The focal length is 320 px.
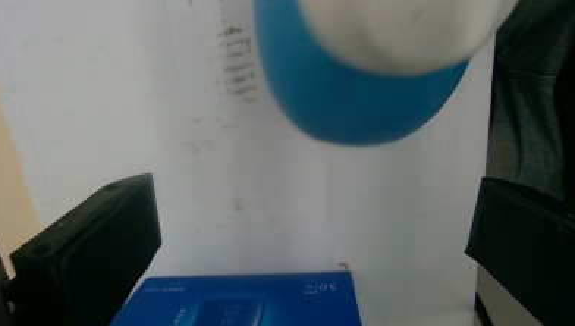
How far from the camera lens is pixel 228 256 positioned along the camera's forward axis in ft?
1.206

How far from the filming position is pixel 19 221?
38.5cm

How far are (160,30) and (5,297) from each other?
304 mm

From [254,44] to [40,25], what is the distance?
0.216 meters

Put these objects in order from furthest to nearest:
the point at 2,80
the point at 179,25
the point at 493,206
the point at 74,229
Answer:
the point at 2,80 → the point at 179,25 → the point at 493,206 → the point at 74,229

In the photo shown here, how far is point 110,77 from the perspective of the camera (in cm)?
32.0

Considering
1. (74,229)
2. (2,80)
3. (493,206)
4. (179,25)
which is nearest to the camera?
(74,229)

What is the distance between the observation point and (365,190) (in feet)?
1.109

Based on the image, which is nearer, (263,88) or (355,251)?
(263,88)

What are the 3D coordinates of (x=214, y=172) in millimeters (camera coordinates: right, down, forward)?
(-78, 10, 341)

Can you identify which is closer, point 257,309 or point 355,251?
point 257,309

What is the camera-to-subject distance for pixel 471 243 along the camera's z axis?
0.310 feet

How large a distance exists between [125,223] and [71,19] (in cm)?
32.6

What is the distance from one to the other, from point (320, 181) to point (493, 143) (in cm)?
25.5

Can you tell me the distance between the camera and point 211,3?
0.973 ft

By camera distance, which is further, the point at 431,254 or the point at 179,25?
the point at 431,254

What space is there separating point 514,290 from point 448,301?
0.343 m

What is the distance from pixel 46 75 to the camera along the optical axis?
32.3 centimetres

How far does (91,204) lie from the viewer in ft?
0.246

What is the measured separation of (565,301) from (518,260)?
1.2 centimetres

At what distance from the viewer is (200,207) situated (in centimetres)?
35.3

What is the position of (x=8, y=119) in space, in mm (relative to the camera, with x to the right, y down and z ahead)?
(-305, -47, 338)

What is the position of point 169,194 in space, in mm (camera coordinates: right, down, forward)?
(-132, 35, 351)
